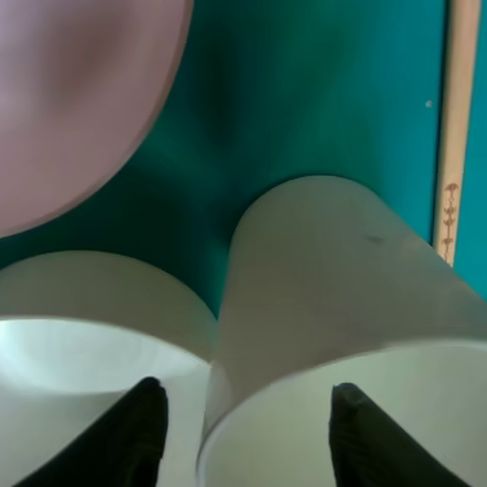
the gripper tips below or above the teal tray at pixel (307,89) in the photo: Below.
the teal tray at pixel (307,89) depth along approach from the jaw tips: 6.6 cm.
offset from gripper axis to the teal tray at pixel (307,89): Right 1.8 cm, then up 5.6 cm.
